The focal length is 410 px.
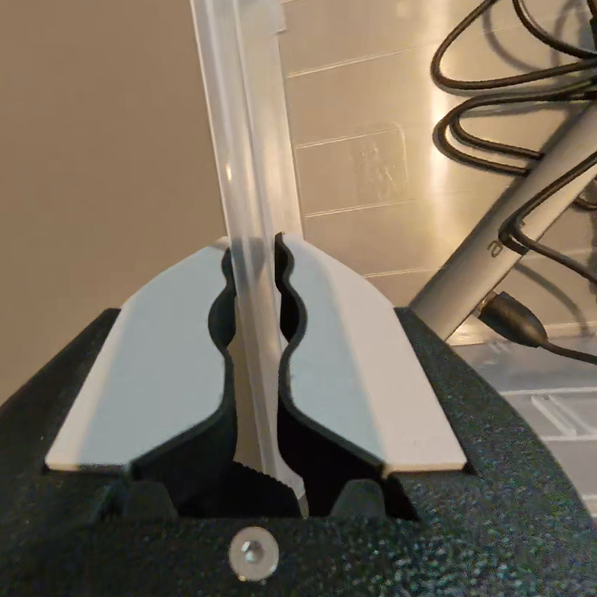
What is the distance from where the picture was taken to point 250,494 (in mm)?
236

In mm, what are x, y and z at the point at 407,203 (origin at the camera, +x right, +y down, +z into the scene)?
(51, -47, 203)

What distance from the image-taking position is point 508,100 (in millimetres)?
187

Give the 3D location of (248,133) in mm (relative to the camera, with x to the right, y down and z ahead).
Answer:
(-18, -57, 135)

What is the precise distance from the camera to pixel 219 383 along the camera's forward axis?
0.247 ft

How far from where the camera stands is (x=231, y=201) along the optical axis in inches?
4.57

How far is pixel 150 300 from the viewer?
0.093 meters

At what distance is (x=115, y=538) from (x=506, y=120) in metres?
0.216

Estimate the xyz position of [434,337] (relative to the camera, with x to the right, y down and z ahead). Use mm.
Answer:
(28, 8, 90)

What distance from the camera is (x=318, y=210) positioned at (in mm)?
207

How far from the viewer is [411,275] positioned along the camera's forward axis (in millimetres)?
209

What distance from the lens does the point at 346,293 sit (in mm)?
100

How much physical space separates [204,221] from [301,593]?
191 mm

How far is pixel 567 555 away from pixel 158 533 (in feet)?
0.171

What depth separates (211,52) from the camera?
11.2 cm
